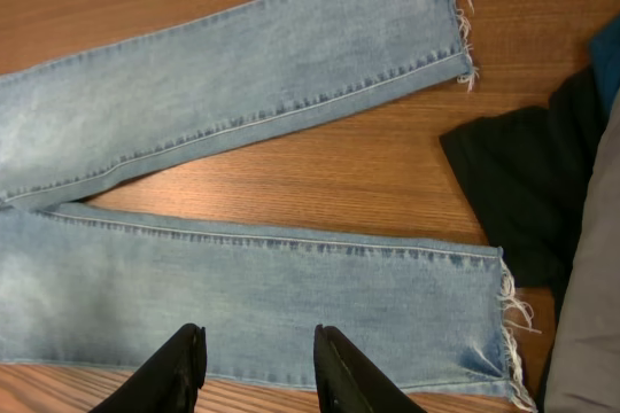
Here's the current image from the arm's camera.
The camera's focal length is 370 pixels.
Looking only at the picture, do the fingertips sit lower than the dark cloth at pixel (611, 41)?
Yes.
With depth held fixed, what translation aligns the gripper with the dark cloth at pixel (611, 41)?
For the TCP to aim directly at the dark cloth at pixel (611, 41), the required in-plane correction is 281 millimeters to the right and 67 millimeters up.
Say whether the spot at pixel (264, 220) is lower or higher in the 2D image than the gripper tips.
In the 2D image, the spot at pixel (264, 220) appears higher than the gripper tips.
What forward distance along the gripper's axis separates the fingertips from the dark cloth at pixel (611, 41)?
To be level with the dark cloth at pixel (611, 41), the gripper must still advance 256 millimeters.
